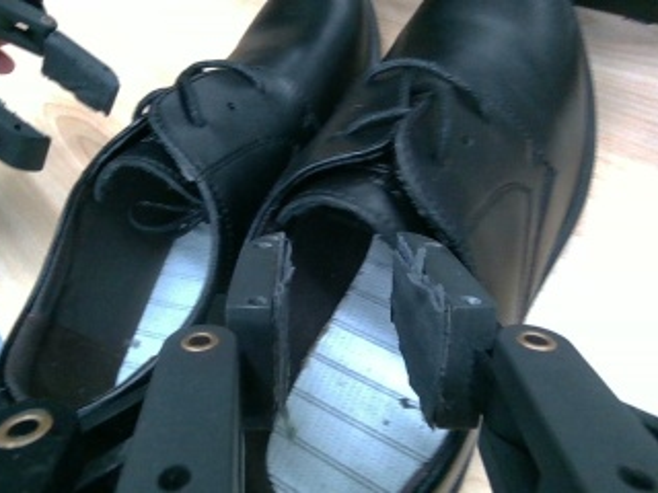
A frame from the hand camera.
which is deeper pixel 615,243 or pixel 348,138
Pixel 615,243.
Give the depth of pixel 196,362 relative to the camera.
64 millimeters.
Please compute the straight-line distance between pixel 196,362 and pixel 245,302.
14 millimeters.
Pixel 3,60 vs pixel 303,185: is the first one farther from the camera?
Yes.
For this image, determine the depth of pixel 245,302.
74 millimeters.
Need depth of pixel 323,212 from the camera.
115 millimeters.
